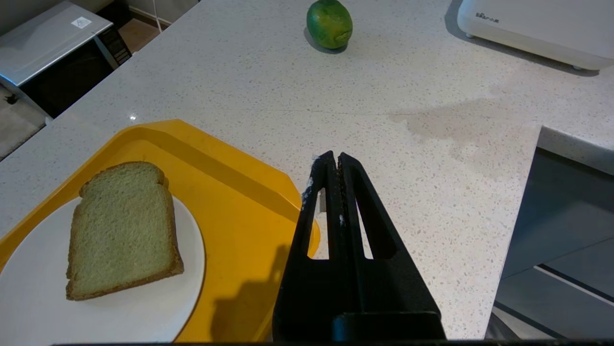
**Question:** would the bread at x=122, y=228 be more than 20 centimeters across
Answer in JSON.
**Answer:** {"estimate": false}

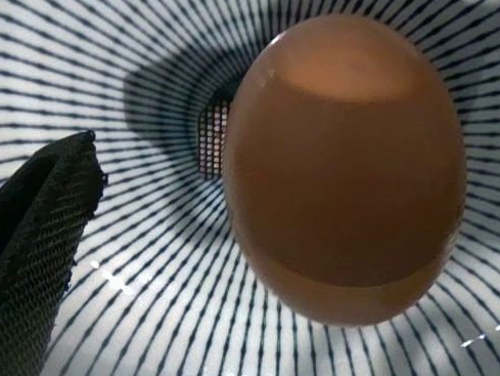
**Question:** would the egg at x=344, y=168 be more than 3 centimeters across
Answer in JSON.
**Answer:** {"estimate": true}

